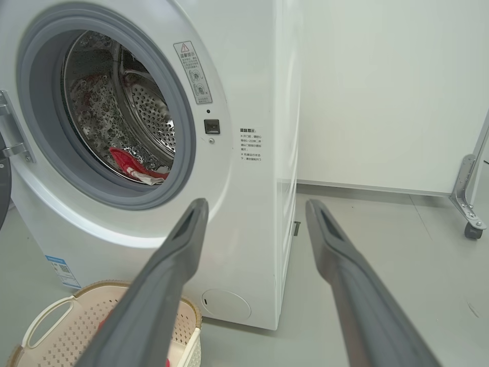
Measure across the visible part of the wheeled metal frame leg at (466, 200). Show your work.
Actual span ~ 22.6 cm
Opposite edges: (461, 165), (472, 238)
Span in the image = sqrt((472 - 461)**2 + (238 - 165)**2) = 74 px
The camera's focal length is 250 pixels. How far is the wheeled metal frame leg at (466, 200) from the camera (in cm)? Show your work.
Distance = focal length * actual span / span in the image = 250 * 22.6 / 74 = 76.4 cm
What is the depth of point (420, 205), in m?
0.907
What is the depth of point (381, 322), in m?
0.056
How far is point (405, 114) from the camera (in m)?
0.742
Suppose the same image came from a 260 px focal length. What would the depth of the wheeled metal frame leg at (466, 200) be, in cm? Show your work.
Distance = focal length * actual span / span in the image = 260 * 22.6 / 74 = 79.4 cm
